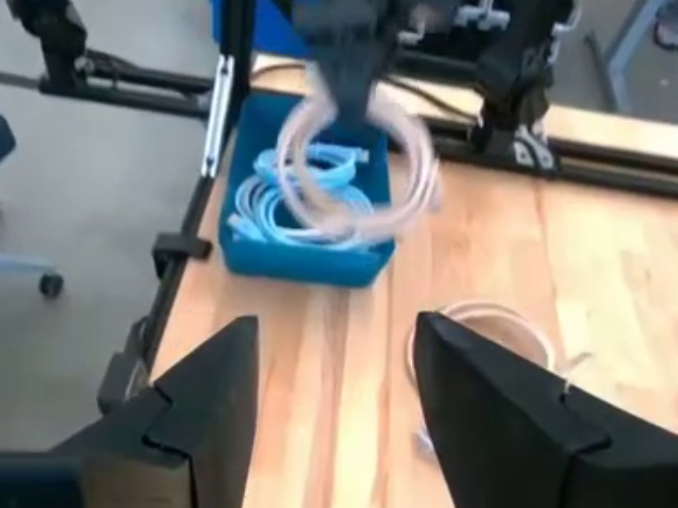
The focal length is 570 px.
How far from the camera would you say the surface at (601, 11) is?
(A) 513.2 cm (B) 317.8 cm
B

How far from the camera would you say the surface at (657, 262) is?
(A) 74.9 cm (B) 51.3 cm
A

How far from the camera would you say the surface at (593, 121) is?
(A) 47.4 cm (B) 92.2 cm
B

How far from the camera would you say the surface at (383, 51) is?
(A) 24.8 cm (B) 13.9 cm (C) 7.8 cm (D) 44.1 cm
D

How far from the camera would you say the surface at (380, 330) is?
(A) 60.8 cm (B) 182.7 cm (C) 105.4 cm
A

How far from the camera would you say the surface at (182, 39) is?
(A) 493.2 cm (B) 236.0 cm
B

